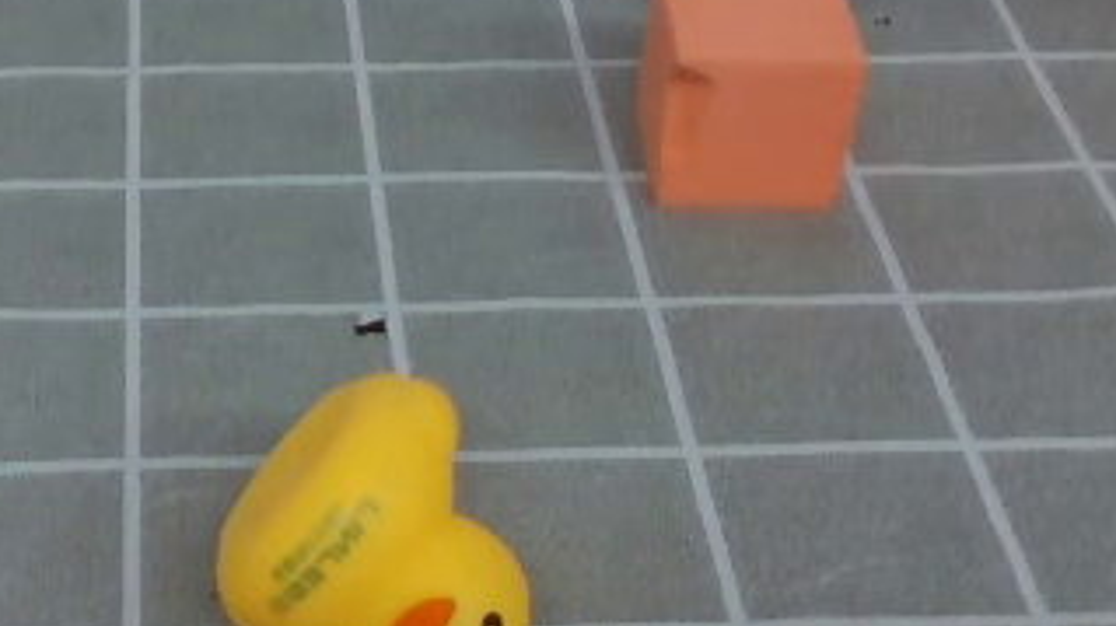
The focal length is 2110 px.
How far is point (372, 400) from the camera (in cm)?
32.9
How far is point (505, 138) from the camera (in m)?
0.445
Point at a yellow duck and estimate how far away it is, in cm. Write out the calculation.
Position in the image: (348, 543)
Opposite edges: (259, 473), (530, 593)
Apparent span = sqrt((530 - 259)^2 + (593 - 473)^2) = 296 px
Real span: about 4.7 cm
Depth = focal length * real span / apparent span = 2110 * 4.7 / 296 = 33.5 cm
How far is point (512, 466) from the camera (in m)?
0.370
